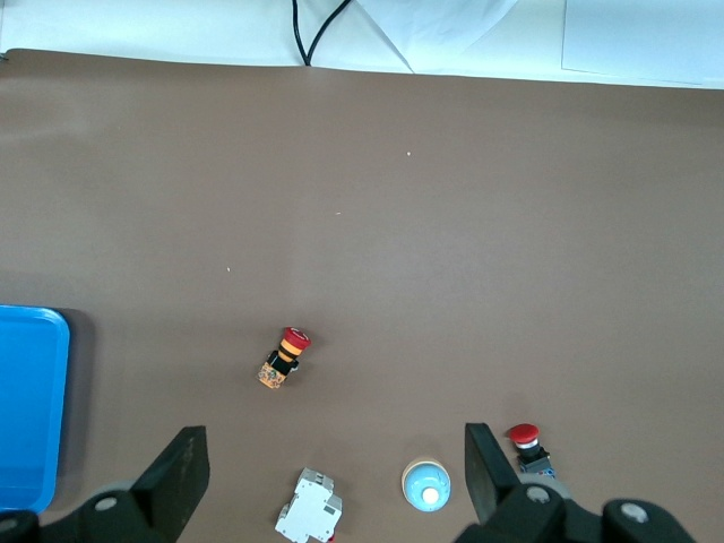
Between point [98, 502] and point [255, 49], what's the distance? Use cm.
63.2

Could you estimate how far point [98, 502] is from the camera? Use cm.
10.2

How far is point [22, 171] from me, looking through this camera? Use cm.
59.4

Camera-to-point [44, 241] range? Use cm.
59.1

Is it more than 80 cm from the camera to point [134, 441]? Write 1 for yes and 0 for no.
0

